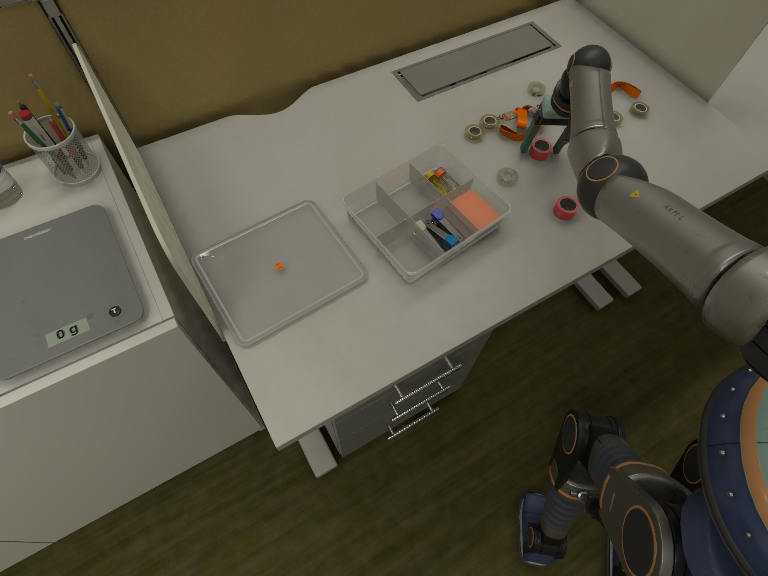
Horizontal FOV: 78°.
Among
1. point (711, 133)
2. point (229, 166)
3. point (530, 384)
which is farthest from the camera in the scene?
point (530, 384)

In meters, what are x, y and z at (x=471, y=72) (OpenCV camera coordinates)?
(0.211, -0.521, 1.149)

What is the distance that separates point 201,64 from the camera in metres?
0.954

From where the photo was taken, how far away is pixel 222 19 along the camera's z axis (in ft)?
2.974

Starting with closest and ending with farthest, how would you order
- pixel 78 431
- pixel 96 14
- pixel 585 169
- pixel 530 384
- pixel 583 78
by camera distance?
pixel 585 169, pixel 583 78, pixel 96 14, pixel 78 431, pixel 530 384

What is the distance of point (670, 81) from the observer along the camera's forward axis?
116.2 centimetres

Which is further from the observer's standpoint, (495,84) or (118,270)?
(495,84)

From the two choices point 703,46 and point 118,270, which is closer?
point 118,270

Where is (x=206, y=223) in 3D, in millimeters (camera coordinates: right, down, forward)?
(-340, -123, 910)

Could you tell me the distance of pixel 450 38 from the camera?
1.246 meters

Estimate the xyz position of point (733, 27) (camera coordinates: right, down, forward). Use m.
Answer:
(0.746, -0.556, 1.015)

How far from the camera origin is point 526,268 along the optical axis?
0.886m

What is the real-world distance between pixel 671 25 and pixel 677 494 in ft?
3.405

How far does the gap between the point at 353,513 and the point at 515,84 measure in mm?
1217

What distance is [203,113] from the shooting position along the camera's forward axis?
104.2cm

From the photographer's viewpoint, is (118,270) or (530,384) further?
(530,384)

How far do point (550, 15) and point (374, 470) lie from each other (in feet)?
4.484

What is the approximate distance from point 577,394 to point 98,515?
1427 millimetres

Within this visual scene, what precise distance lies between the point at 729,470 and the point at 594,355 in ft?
3.632

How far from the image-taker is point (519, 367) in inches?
62.37

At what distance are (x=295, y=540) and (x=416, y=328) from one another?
0.857 m

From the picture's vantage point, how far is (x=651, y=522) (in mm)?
693

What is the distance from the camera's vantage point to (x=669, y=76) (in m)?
1.171
